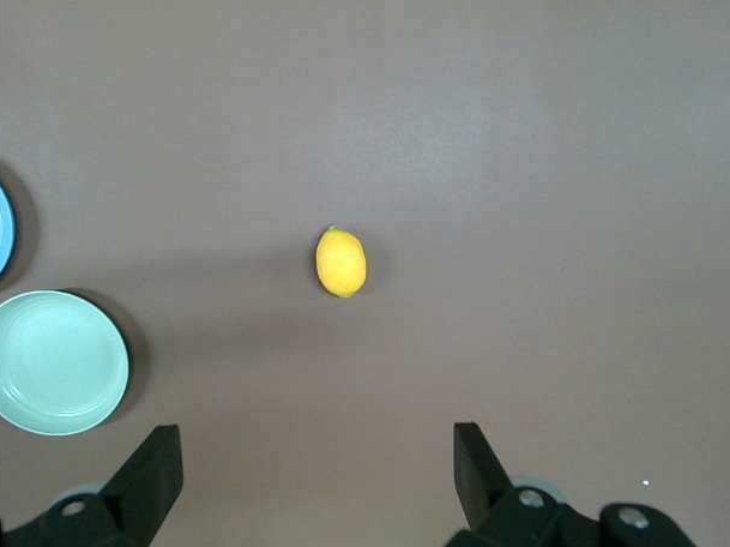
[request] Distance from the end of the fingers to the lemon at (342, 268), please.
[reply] 39.5cm
